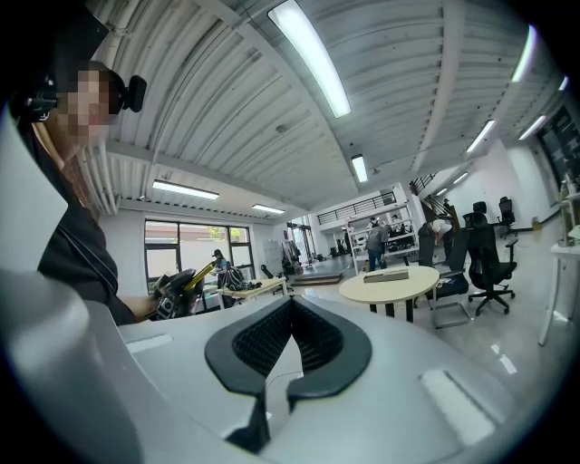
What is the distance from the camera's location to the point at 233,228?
486.5 centimetres

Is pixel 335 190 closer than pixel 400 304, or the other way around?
pixel 400 304

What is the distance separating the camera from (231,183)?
252.9 cm

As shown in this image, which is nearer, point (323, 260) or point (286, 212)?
point (286, 212)

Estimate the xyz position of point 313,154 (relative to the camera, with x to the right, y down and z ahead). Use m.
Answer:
(0.414, -1.428, 2.329)

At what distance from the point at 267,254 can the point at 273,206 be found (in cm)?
178.3

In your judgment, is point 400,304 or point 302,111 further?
point 400,304

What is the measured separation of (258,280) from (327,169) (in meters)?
2.967

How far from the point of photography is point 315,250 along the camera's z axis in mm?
6458

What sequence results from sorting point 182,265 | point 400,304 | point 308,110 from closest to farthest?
1. point 308,110
2. point 400,304
3. point 182,265

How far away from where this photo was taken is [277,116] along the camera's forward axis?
1.447 metres

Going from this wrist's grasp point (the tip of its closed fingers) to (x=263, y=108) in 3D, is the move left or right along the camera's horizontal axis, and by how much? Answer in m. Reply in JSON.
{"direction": "left", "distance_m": 0.323}

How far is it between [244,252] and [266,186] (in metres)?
2.923

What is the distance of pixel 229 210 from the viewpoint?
422.9 cm

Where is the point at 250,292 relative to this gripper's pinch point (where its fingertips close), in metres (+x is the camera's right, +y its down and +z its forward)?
(-0.617, 0.895, 1.865)

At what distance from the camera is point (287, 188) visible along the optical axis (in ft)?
11.723

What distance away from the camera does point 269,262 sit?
4.999m

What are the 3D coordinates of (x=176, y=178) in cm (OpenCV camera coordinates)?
(-217.9, -99.5, 205.8)

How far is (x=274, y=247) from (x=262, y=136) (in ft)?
13.817

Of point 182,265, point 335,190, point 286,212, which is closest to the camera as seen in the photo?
point 182,265

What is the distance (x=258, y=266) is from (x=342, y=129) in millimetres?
4969

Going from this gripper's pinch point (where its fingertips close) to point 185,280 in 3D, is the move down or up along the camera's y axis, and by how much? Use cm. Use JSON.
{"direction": "down", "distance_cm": 6.8}

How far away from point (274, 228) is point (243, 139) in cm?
437.8

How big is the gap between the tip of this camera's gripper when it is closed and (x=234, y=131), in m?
2.144

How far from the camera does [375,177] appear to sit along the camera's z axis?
3567 mm

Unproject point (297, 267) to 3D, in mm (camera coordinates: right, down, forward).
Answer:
(307, 1639, 5982)

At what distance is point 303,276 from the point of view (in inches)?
206.95
